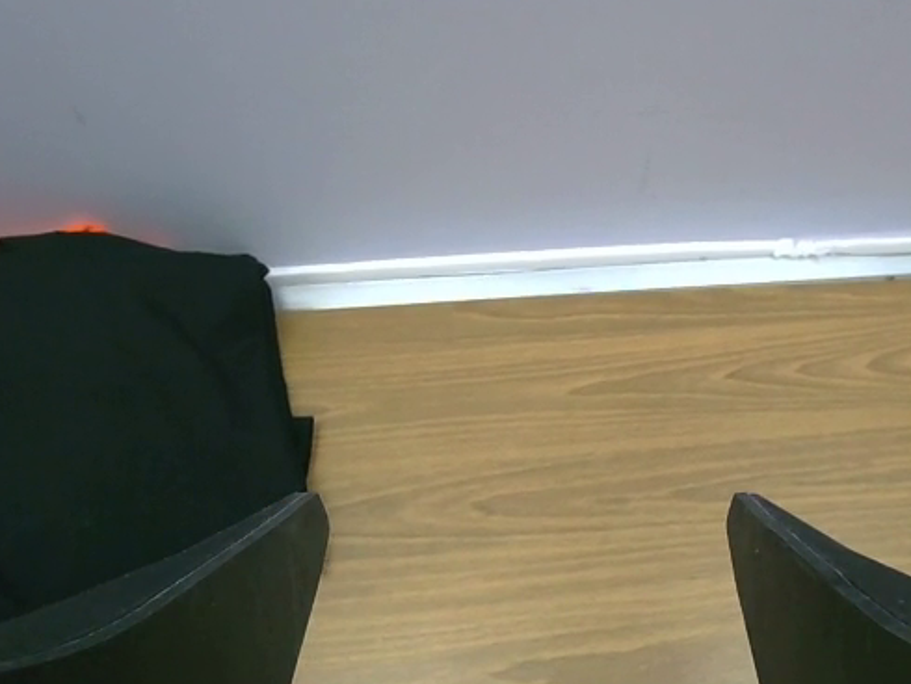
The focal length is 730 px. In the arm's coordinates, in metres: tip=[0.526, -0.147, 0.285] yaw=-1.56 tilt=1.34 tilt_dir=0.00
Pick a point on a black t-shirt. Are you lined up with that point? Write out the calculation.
Black t-shirt: pixel (127, 428)
Going straight down, the gripper lands at: (528, 678)
Offset right in the image ≈ -0.213 m
Offset up in the image ≈ 0.117 m
Image right, in the arm's axes = (cos(yaw), sin(yaw)) = (cos(-1.56), sin(-1.56)) = (0.011, -1.000)
Image up, in the arm's axes = (-sin(yaw), cos(yaw)) = (1.000, 0.011)
Move = offset right * image right + offset up * image up = -0.213 * (0.011, -1.000) + 0.117 * (1.000, 0.011) = (0.115, 0.214) m
Target = tip + move = (0.526, -0.147) + (0.115, 0.214) = (0.641, 0.067) m
Distance to move = sqrt(0.115^2 + 0.214^2) = 0.243 m
Lined up (within 0.02 m)? 0.243 >= 0.02, so no
